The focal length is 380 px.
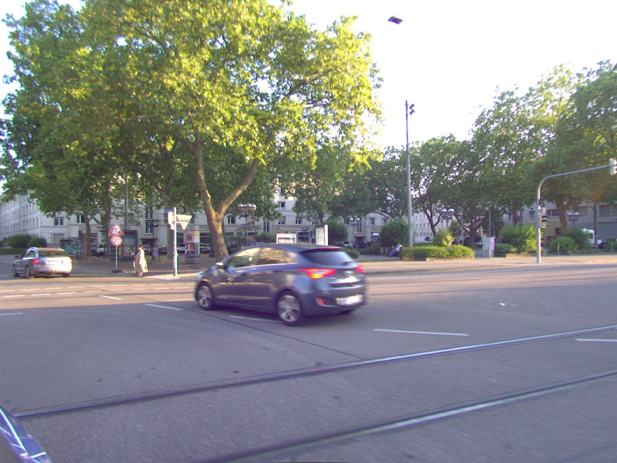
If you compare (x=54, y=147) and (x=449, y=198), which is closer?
(x=54, y=147)

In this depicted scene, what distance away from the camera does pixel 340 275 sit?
604 centimetres

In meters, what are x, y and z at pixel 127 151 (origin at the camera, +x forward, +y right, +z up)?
(30.44, -14.28, 6.14)

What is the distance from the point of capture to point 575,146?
1494 inches

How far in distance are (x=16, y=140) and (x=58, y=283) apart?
15.0m

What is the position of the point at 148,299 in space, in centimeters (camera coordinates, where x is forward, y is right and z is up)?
(1074, -444, -184)

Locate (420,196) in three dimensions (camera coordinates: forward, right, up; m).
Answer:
(75.05, 22.02, 6.53)

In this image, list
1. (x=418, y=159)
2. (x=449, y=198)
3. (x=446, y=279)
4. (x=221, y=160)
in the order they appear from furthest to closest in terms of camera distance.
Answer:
(x=418, y=159), (x=449, y=198), (x=221, y=160), (x=446, y=279)

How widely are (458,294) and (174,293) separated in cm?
875

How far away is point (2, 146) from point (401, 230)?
31416 mm

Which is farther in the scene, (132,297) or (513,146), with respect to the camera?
(513,146)

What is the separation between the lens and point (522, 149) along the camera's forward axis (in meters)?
49.4

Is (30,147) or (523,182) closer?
(30,147)

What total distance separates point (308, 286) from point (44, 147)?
27494 mm

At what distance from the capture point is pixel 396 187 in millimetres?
58833

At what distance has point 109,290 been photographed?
13810mm

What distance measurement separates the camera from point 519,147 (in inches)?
1953

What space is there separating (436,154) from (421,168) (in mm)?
3194

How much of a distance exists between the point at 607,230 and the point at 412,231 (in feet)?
159

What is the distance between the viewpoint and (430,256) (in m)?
26.9

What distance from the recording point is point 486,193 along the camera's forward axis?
191 ft

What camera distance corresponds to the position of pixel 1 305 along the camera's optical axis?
10050 millimetres

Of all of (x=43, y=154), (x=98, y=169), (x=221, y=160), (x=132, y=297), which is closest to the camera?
(x=132, y=297)
